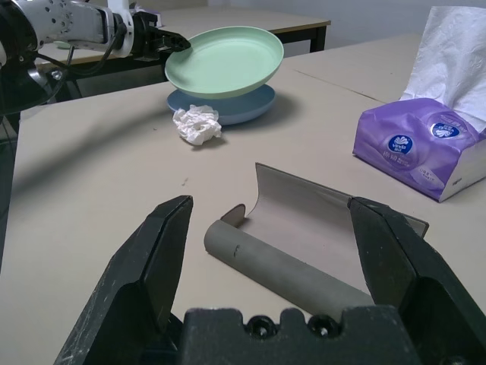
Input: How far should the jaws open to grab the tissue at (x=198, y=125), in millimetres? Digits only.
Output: 64
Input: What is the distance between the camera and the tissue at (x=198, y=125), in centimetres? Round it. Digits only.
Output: 42
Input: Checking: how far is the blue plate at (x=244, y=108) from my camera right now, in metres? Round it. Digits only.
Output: 0.50
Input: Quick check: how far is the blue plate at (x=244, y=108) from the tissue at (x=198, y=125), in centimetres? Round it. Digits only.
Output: 11
